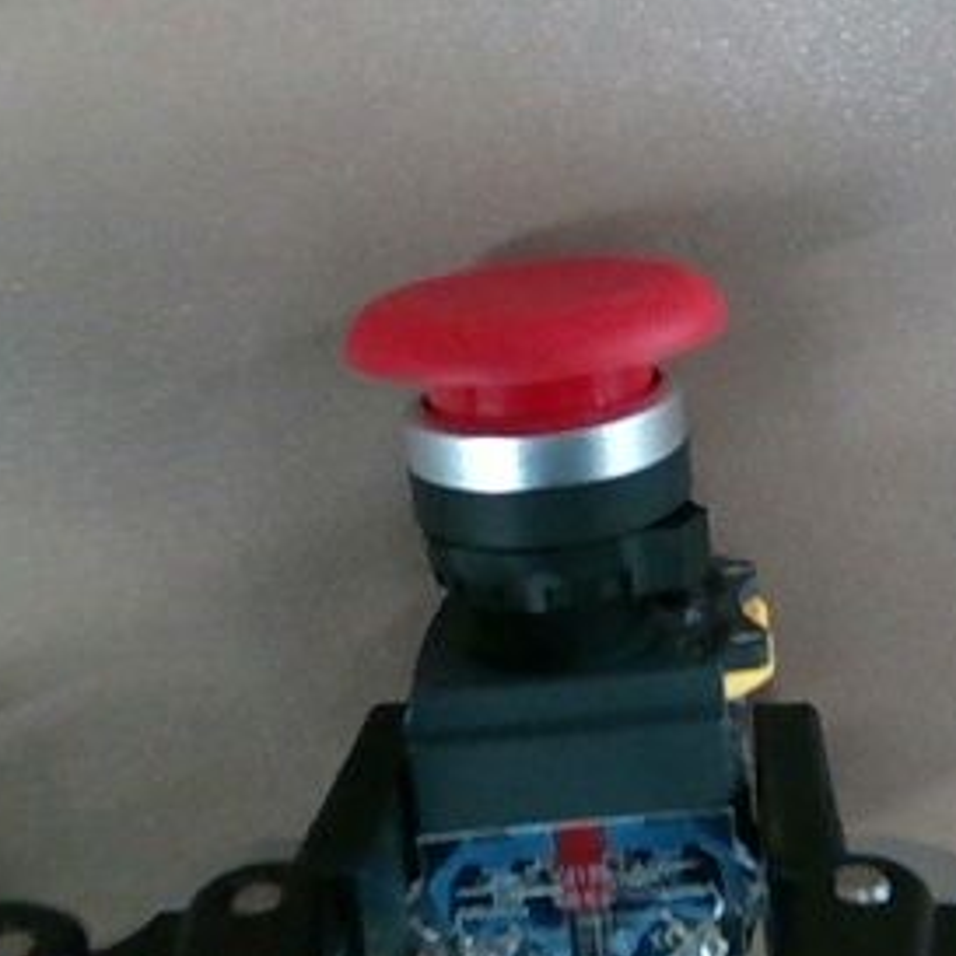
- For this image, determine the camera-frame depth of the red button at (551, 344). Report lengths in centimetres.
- 14 cm.
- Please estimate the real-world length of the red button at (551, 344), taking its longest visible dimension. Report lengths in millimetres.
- 40 mm.
